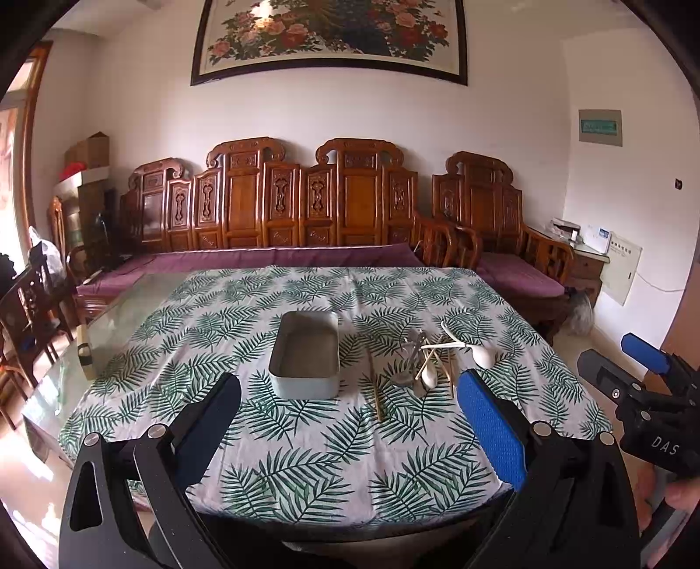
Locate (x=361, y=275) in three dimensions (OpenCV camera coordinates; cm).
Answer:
(4.0, -7.6, 90.8)

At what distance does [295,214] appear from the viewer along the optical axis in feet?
4.945

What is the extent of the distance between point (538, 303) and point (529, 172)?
3.546 feet

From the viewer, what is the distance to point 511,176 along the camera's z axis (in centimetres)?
148.0

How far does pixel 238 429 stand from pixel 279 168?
1463 mm

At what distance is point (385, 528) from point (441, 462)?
0.129 meters

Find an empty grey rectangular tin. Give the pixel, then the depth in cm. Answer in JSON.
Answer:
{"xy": [305, 355], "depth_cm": 54.2}

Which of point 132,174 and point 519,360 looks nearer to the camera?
point 519,360

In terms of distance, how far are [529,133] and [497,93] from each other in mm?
385

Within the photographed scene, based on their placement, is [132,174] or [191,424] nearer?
[191,424]

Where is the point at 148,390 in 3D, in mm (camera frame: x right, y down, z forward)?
(-401, 185, 403)

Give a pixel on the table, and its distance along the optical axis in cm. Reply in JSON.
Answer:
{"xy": [305, 459], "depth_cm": 33.5}

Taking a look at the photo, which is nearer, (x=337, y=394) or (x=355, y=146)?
(x=337, y=394)

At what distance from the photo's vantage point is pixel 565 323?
138.8cm

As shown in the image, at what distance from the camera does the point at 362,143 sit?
4.608 feet

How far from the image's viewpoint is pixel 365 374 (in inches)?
19.74

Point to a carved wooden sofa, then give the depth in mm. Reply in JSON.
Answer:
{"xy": [305, 205], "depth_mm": 1501}

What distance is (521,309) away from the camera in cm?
114.9

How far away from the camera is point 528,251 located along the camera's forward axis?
4.940ft

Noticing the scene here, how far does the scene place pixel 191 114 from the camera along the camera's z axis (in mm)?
1240

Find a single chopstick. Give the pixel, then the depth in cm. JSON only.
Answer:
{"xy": [375, 387], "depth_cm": 47.1}
